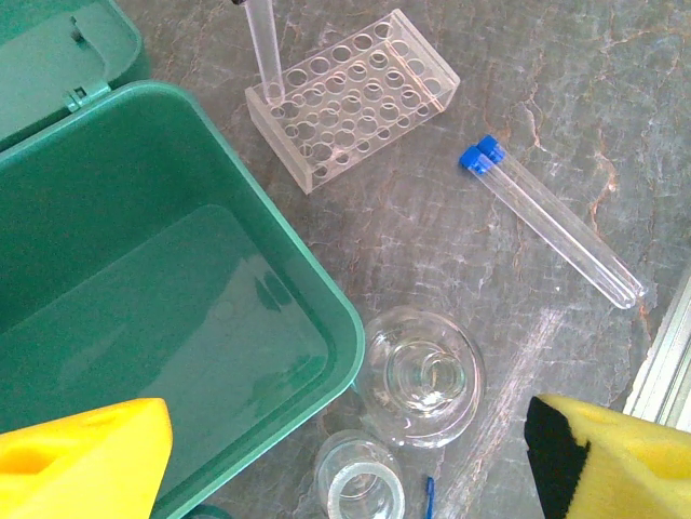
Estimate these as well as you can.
For this image, determine the depth of the tube at (262, 49). No need to be exact. Answer: 25 centimeters.
Quick one: depth of the point at (580, 450)? No need to be exact. Answer: 7 centimeters.
How much distance lies between the tube at (262, 49) and the point at (23, 284), point to point? No need to be exact. Answer: 19 centimeters.
From the point at (622, 42), how far is the point at (580, 450)? No need to be exact. Answer: 42 centimeters.
In this picture, how far from the camera is the point at (31, 368)? No need to be exact. Answer: 26 centimeters.
